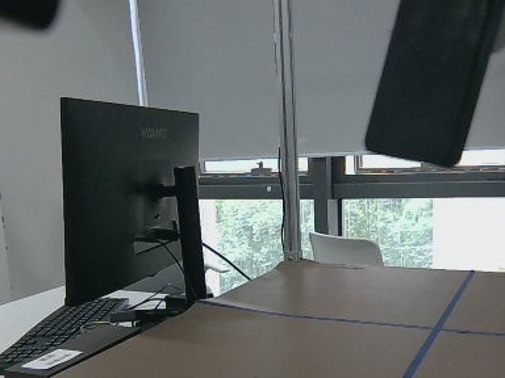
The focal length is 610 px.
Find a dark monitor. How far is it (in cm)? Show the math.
Pixel: (130, 158)
Edges: (129, 106), (135, 281)
Size in the image = √((135 − 129)² + (281 − 106)²) = 175 px
Real size ≈ 30.9 cm
Distance = focal length × real size / size in the image = 610 × 30.9 / 175 = 107.7 cm
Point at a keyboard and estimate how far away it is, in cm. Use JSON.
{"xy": [66, 322], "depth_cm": 126.2}
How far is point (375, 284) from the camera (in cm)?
112.7
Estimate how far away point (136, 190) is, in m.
1.086
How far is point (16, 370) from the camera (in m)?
0.861
